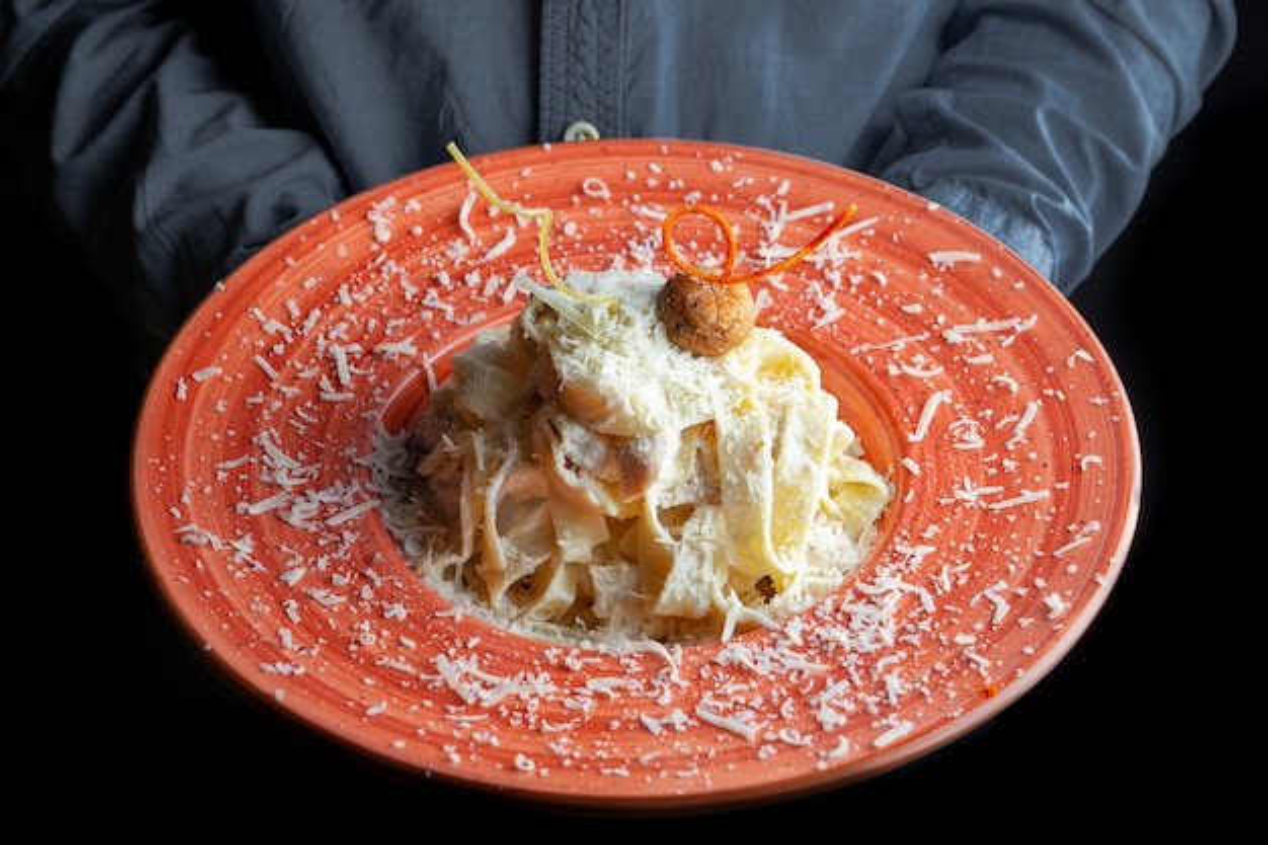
Tell me how wide the fried cheese ball is.
A: 2.8 cm B: 1.6 cm
Answer: A
I'm curious how long the red chili pepper strip is.
A: 5.1 cm B: 3.5 cm
Answer: A
How broad is the pasta dish?
A: 14.4 cm B: 10.2 cm
Answer: A
